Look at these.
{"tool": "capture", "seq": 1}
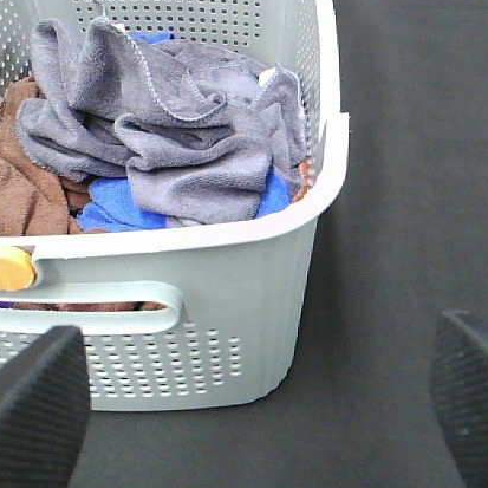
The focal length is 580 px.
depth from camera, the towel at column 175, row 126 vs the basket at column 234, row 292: farther
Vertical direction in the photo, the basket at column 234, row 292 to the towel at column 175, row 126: up.
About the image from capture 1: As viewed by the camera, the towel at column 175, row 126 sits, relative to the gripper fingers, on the left.
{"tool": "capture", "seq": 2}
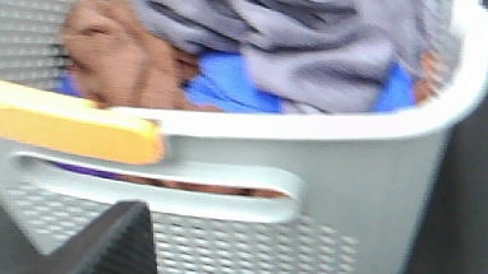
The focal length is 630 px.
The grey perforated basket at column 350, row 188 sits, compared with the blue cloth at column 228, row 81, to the right in the photo.
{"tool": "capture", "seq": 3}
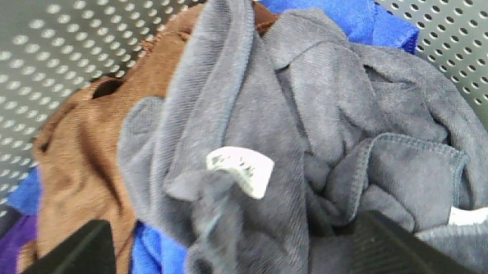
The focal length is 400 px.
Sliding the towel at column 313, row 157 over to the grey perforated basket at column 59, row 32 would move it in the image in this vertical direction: up.
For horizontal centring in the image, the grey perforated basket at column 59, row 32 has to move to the right.
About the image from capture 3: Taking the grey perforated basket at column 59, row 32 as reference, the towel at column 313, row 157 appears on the right side in the photo.
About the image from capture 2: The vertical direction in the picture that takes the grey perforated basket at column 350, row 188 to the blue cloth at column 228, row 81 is up.
